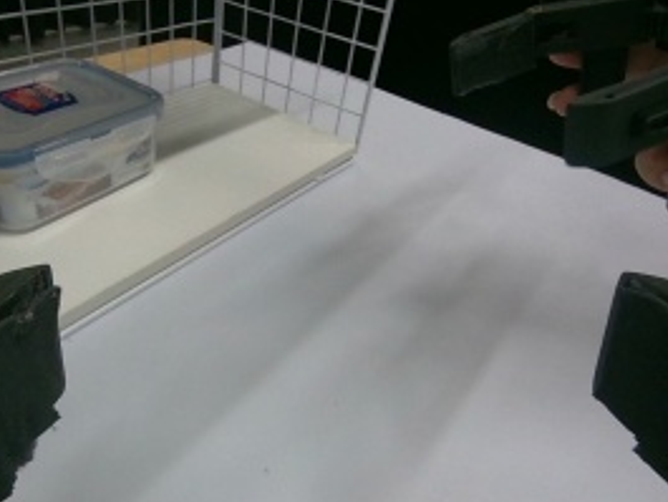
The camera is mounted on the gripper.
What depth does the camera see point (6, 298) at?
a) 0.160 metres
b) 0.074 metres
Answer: b)
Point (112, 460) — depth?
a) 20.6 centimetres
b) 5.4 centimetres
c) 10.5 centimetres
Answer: a)
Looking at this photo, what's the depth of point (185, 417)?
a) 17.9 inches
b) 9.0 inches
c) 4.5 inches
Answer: b)
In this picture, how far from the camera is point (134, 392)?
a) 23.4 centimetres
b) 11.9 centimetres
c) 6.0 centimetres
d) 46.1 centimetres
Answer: a)
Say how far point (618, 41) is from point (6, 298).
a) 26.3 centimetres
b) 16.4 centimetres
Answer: a)
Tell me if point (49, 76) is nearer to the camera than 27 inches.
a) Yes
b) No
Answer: a)
